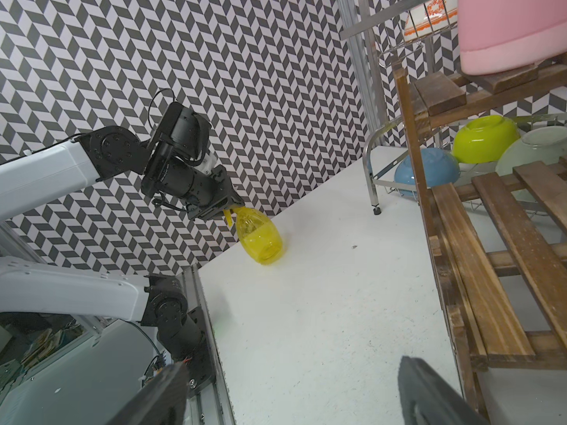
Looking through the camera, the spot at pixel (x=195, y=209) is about 19.0 in away.
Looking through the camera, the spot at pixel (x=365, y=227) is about 21.4 in away.
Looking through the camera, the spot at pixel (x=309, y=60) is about 29.7 in away.
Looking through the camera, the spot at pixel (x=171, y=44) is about 23.5 in away.
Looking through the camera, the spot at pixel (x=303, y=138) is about 32.2 in away.
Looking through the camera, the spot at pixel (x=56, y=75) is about 20.5 in away.
